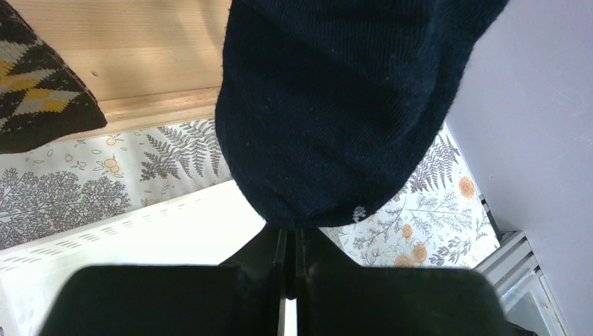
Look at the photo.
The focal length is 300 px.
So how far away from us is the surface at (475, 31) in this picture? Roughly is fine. 6 cm.
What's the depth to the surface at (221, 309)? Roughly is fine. 3 cm.
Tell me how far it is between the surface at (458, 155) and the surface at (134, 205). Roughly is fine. 54 cm.
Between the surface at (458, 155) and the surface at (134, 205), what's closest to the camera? The surface at (134, 205).
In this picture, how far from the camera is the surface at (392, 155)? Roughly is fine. 8 cm.
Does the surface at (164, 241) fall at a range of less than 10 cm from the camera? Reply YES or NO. NO.
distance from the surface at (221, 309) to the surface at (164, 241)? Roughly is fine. 32 cm.
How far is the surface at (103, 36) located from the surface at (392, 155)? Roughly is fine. 39 cm.
